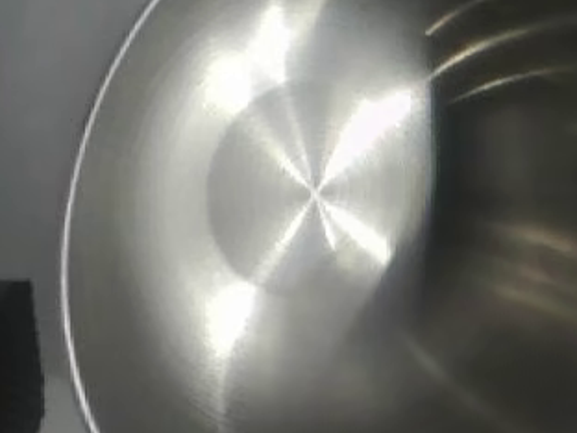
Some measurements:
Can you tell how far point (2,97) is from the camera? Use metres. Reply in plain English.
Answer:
Estimated at 0.316 m.
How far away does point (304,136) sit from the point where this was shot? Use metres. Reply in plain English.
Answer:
Around 0.349 m.
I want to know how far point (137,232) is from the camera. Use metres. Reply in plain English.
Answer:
Looks like 0.336 m.
